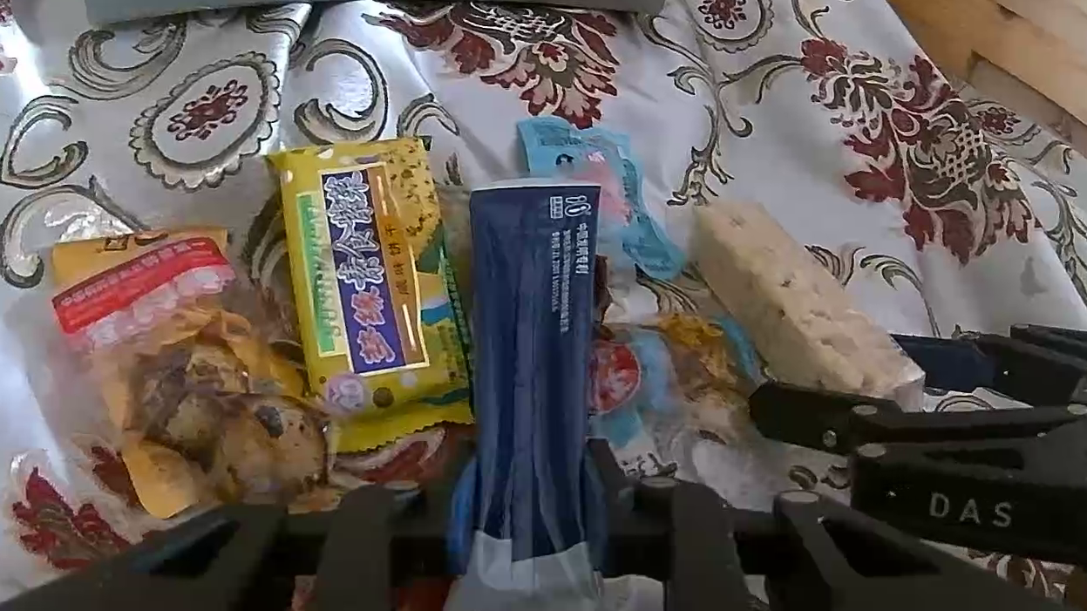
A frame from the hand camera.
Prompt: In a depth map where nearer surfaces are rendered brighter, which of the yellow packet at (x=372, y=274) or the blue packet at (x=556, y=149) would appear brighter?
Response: The yellow packet.

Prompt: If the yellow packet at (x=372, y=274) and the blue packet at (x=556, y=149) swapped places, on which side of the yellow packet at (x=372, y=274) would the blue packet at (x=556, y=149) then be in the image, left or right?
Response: Left.

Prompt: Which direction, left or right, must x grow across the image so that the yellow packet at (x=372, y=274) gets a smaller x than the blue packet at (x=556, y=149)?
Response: Right.

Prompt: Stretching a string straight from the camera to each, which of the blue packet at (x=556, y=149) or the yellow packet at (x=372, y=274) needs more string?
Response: The blue packet.

